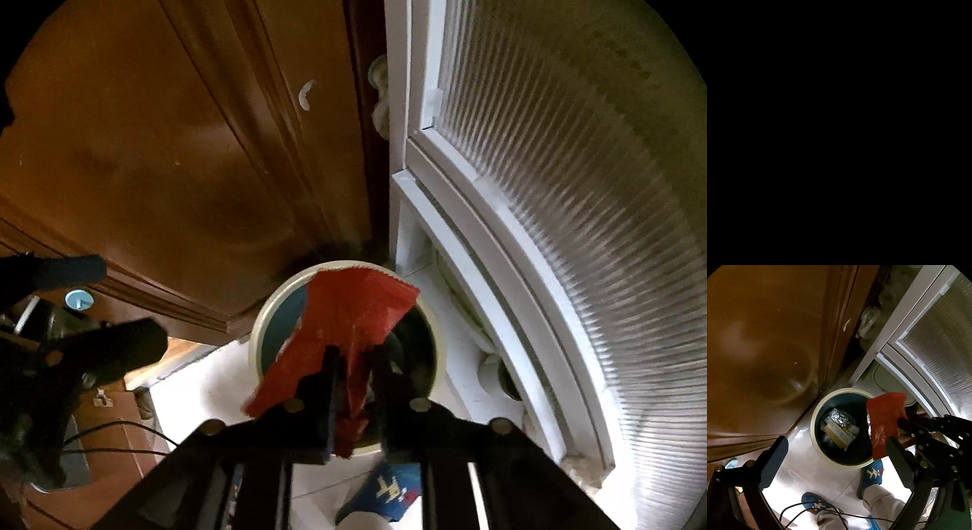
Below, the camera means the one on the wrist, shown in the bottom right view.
- What distance is the yellow box located at (836, 433) from the camera at? I need it in centimeters.
- 45.6 centimeters
- From where the camera stands, is pixel (814, 478) or the brown wooden door located at (744, 346) closer?
- The brown wooden door located at (744, 346)
- How much distance separates the camera from pixel (847, 478)? I need it in centimeters.
- 51.4 centimeters
- How far off is pixel (920, 364) from whoever took this picture? I need it in centimeters.
- 18.7 centimeters
